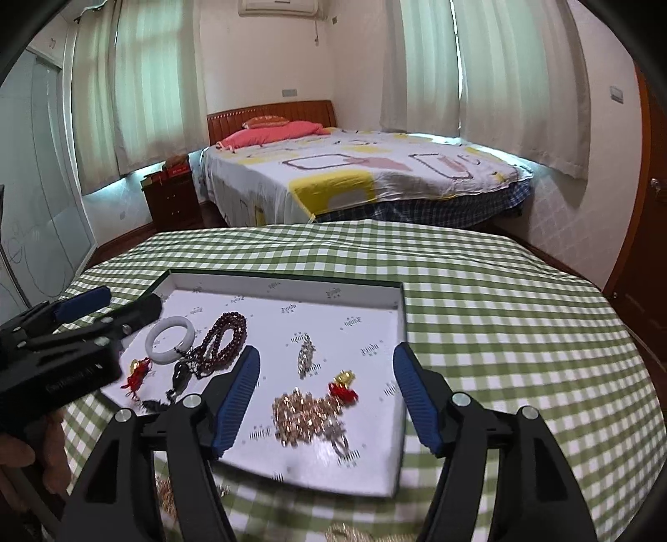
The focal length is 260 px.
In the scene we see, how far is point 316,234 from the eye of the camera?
0.483 meters

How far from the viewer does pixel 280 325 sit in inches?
10.85

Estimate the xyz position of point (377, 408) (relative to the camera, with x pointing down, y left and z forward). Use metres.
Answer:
(0.100, -0.043, 0.190)

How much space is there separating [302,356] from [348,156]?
76.3 centimetres

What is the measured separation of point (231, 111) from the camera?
1901 mm

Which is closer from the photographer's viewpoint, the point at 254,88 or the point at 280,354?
the point at 280,354

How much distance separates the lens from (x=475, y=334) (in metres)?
0.242

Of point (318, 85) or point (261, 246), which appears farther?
point (318, 85)

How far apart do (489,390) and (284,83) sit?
294.2cm

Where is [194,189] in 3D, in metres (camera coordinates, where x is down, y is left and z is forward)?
(-0.813, 1.101, 1.844)

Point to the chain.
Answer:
[304,413]

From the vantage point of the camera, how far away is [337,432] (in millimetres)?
174

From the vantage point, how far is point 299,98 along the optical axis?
2195 millimetres

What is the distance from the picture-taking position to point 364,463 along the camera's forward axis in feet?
0.503

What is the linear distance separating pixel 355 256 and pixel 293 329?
0.499 ft

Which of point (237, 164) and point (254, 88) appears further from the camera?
point (254, 88)

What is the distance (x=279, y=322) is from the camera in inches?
10.96

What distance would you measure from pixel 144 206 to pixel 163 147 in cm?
60.3
